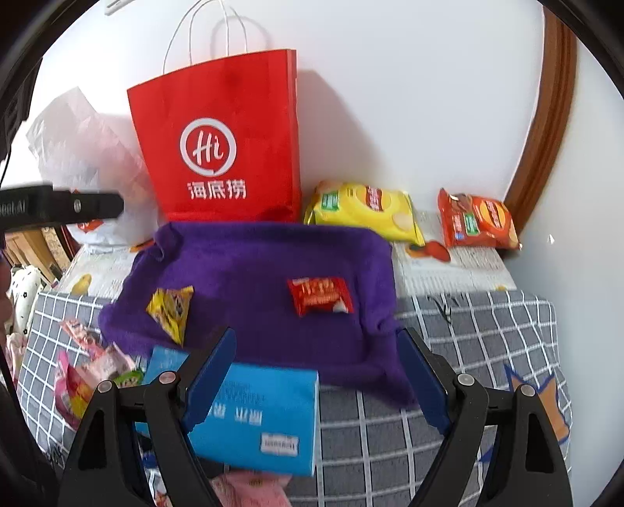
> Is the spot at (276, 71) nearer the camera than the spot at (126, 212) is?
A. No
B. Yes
B.
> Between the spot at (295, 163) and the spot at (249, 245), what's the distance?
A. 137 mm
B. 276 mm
A.
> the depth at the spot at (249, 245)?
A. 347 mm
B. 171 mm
A.
